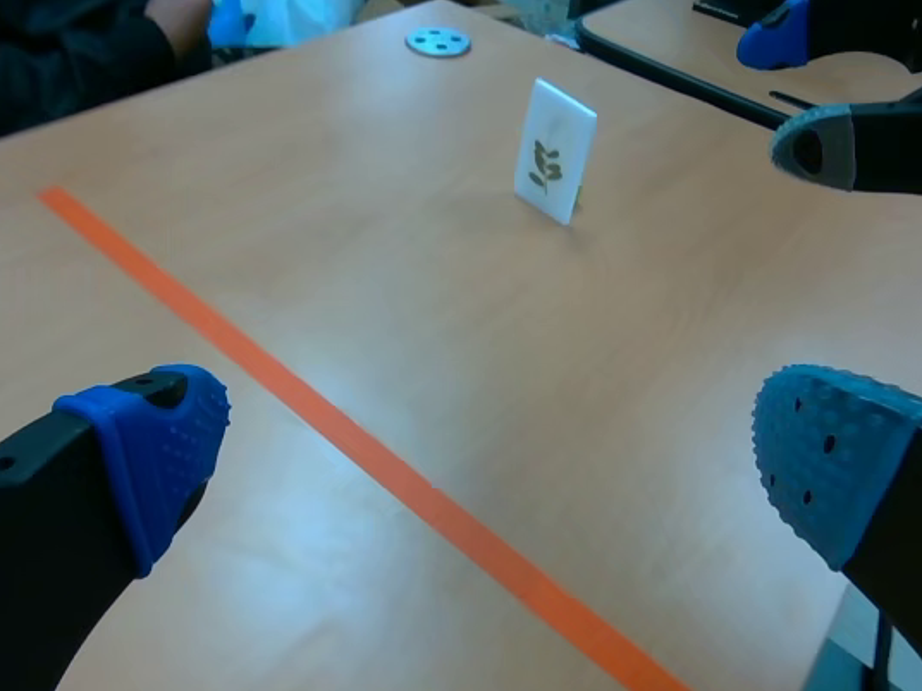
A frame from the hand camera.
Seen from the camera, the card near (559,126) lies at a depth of 502 mm.
